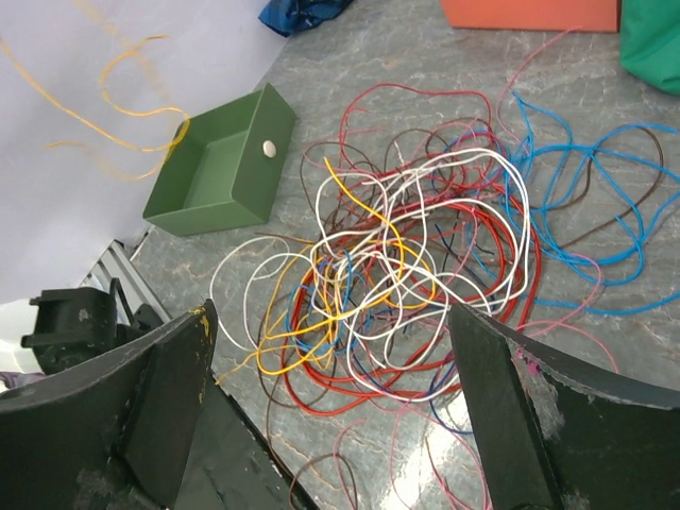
With respect to the gripper tips, the lateral displacement of the green cloth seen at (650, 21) is 0.245 m right.
The gripper's remaining advance to be level with the green cloth is 0.260 m.
The lateral move that lines the hand up with the orange box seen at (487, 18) is 0.169 m right.
